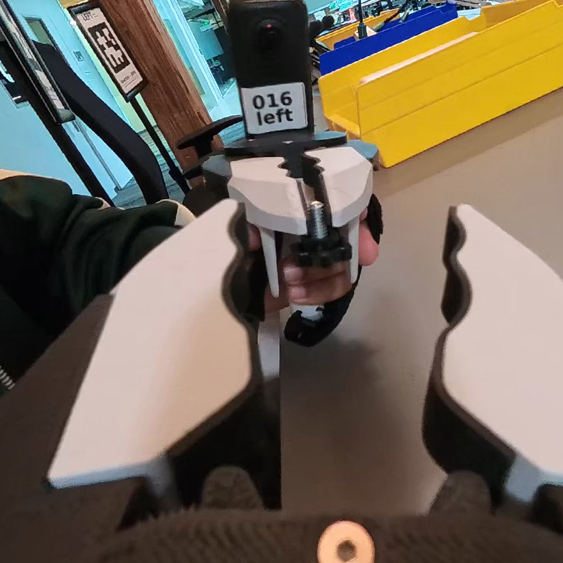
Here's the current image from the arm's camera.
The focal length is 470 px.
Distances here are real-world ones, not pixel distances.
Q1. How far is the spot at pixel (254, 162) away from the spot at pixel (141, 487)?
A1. I get 18.3 cm.

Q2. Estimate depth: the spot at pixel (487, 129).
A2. The camera is 49.5 cm from the spot at pixel (487, 129).

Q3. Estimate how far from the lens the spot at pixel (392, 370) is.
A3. The spot at pixel (392, 370) sits about 26.2 cm away.

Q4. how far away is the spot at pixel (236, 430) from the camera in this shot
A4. Estimated at 7.5 cm.

